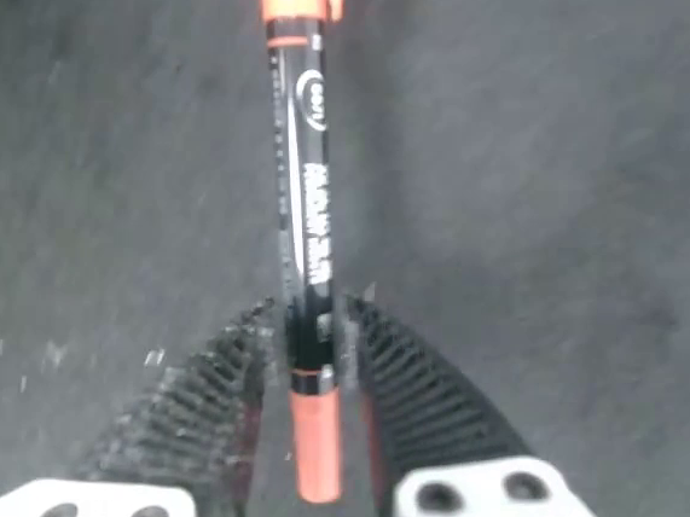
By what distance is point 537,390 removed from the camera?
0.181 metres

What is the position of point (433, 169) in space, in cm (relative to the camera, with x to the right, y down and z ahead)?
(2.5, -2.5, 15.2)

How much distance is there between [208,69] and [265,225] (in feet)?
0.140

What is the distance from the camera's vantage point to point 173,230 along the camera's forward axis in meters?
0.147

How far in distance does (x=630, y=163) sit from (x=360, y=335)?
0.100 meters

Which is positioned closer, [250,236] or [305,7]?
[305,7]

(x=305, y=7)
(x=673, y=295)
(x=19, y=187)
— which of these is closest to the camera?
(x=305, y=7)

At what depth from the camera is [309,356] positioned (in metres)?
0.126

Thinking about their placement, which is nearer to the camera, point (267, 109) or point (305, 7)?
point (305, 7)

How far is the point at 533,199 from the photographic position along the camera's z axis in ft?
0.522

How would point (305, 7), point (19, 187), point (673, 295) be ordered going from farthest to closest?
1. point (673, 295)
2. point (19, 187)
3. point (305, 7)

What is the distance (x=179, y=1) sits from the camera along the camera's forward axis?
130 mm

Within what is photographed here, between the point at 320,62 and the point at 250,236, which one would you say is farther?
the point at 250,236

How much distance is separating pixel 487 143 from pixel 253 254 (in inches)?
2.84

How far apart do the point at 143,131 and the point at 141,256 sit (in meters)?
0.034

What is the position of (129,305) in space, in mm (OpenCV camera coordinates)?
(-60, 13, 152)

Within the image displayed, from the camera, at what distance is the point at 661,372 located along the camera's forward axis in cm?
18.5

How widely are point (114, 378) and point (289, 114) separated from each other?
0.096 m

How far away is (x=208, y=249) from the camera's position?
0.493 ft

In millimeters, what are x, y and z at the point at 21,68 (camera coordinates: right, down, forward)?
(-78, -46, 130)

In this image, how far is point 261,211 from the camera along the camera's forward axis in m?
0.149

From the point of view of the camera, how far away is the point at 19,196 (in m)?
0.139
